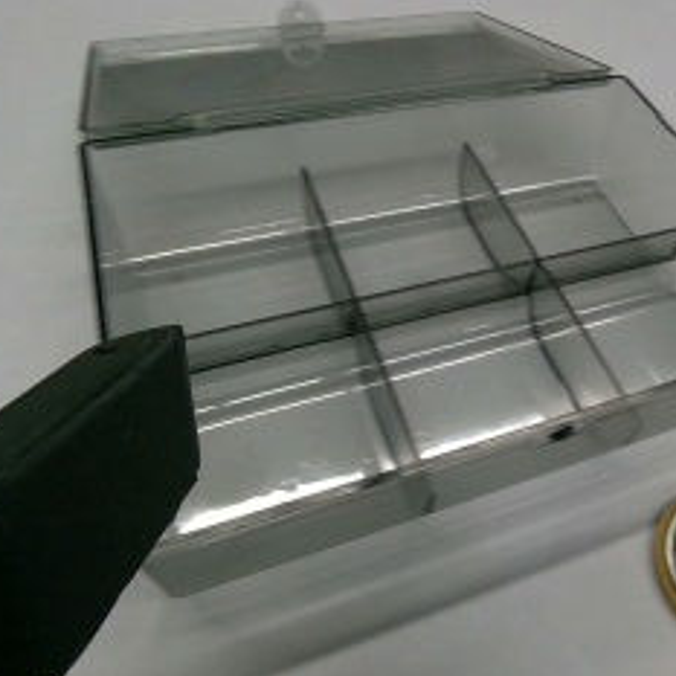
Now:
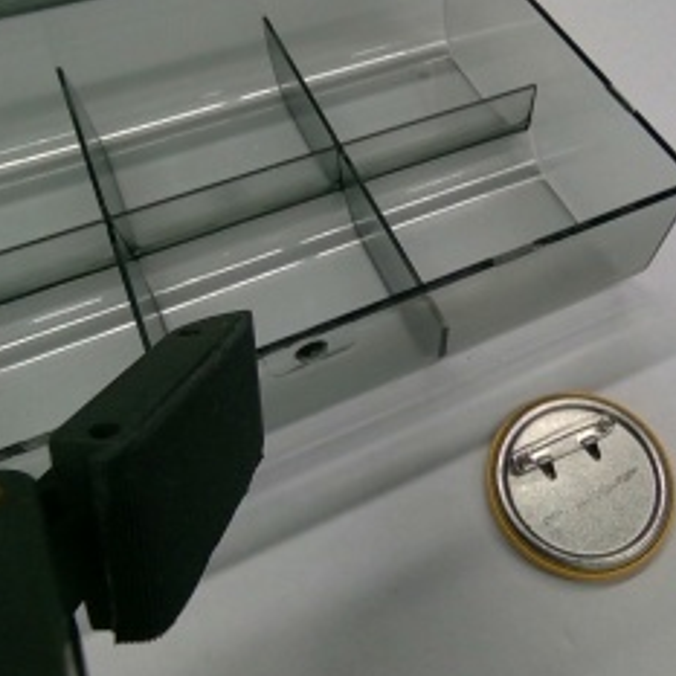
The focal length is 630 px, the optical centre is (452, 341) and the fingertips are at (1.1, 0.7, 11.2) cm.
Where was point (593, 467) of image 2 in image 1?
out of view
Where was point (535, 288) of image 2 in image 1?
out of view
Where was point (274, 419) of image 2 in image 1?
[481, 487]
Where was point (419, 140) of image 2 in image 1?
[590, 261]
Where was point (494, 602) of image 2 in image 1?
[668, 667]
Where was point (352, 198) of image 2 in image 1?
[537, 304]
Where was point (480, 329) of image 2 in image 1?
[649, 430]
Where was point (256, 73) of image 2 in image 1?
[436, 183]
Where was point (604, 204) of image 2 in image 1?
out of view
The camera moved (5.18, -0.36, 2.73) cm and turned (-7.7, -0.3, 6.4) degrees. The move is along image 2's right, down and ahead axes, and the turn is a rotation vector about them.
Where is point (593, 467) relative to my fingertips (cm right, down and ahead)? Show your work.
Same point in image 1: out of view, so can't triangulate
Estimated depth ≈ 14.8 cm
Right of the camera = (x - centre x) × depth / focal length = (593 - 452) × 14.8 / 630 = 3.3 cm
Down from the camera = (y - centre y) × depth / focal length = (467 - 341) × 14.8 / 630 = 3.0 cm
From the fingertips = (right, down, depth) - fingertips = (3.3, 3.0, 14.8) - (1.1, 0.7, 11.2) = (2.2, 2.3, 3.6) cm
Between the fingers? no
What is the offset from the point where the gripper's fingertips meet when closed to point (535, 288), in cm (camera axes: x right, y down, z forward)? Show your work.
Same point in image 1: out of view, so can't triangulate
Estimated depth ≈ 14.1 cm
Right of the camera = (x - centre x) × depth / focal length = (535 - 452) × 14.1 / 630 = 1.9 cm
Down from the camera = (y - centre y) × depth / focal length = (288 - 341) × 14.1 / 630 = -1.2 cm
From the fingertips = (right, down, depth) - fingertips = (1.9, -1.2, 14.1) - (1.1, 0.7, 11.2) = (0.8, -1.9, 2.9) cm
Between the fingers? no
